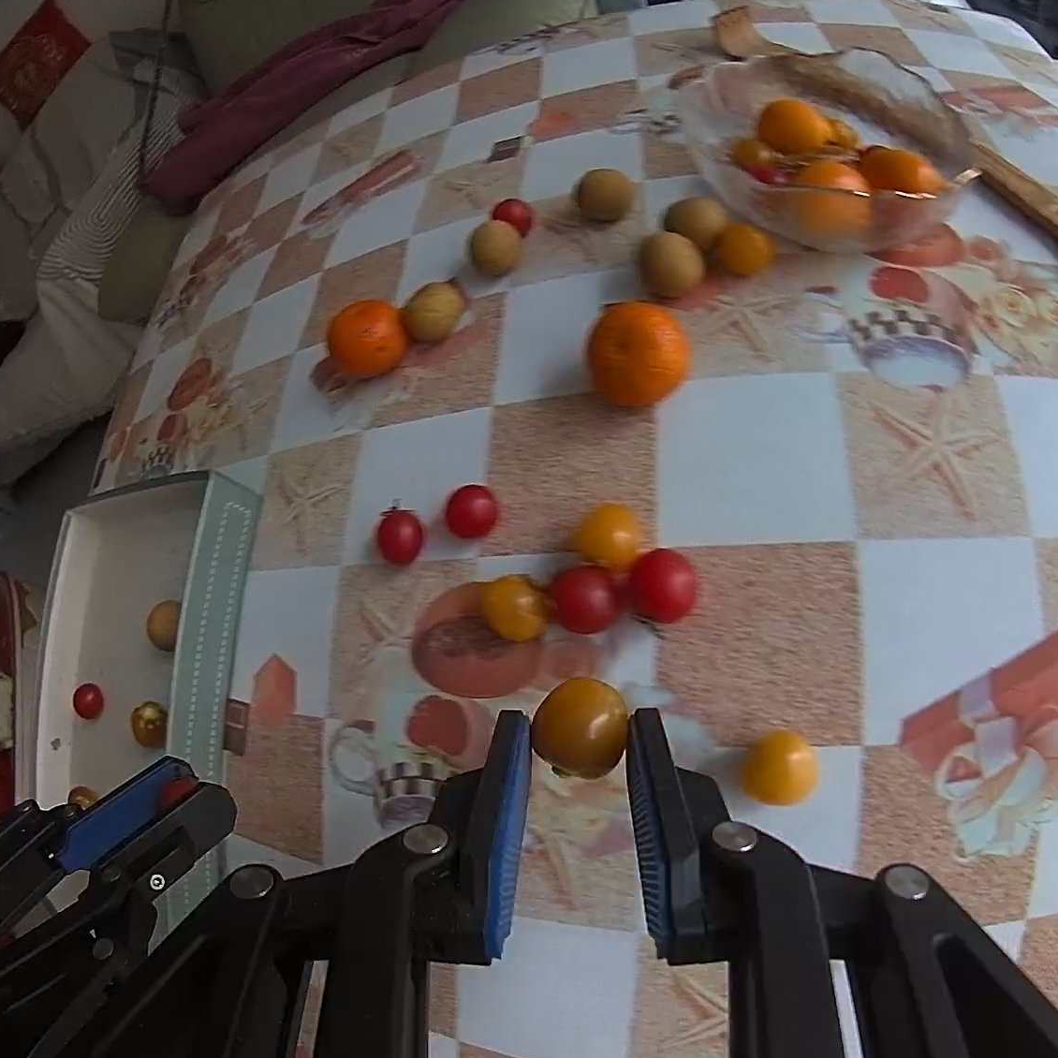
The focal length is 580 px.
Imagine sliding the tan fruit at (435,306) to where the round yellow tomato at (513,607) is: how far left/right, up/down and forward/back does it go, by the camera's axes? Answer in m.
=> right 0.040 m, down 0.125 m and back 0.041 m
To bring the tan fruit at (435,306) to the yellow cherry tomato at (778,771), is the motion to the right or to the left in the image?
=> right
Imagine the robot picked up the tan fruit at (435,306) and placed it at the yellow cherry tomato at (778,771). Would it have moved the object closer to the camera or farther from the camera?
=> closer
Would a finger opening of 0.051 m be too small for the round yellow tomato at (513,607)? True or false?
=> false
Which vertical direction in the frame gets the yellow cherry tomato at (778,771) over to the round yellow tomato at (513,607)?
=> up
